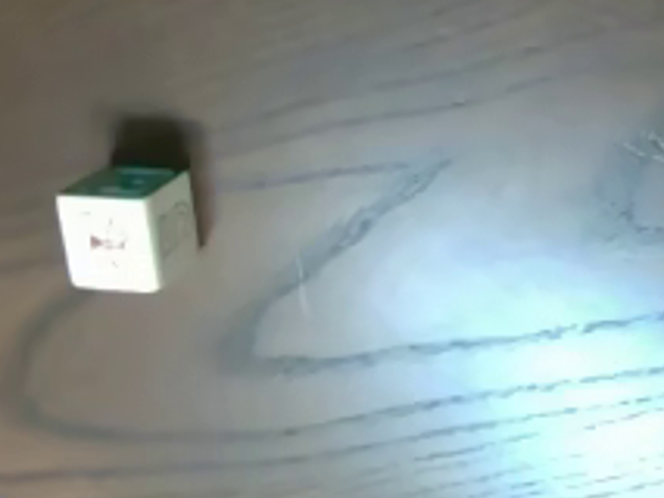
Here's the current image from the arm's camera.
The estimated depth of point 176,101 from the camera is 33 cm.
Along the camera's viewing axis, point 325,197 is 32 cm out.
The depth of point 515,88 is 29 cm.
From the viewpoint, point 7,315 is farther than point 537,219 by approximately 9 cm.
